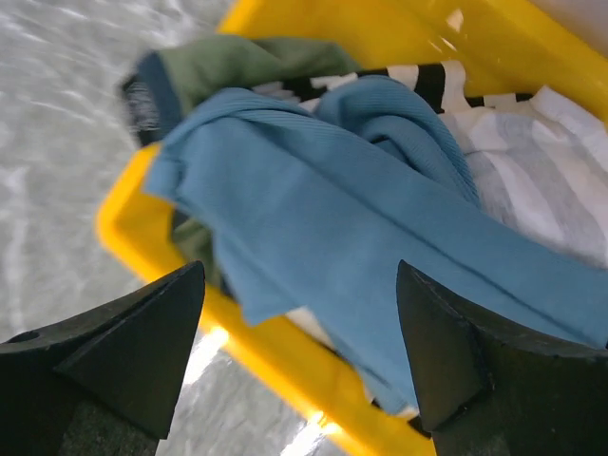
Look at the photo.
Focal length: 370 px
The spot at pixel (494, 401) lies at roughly 2.7 inches from the camera.
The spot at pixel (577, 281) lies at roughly 7.4 inches from the camera.
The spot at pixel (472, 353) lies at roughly 3.0 inches from the camera.
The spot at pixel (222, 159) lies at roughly 7.3 inches from the camera.
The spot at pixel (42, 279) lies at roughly 12.4 inches from the camera.
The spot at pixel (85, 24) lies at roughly 11.2 inches from the camera.
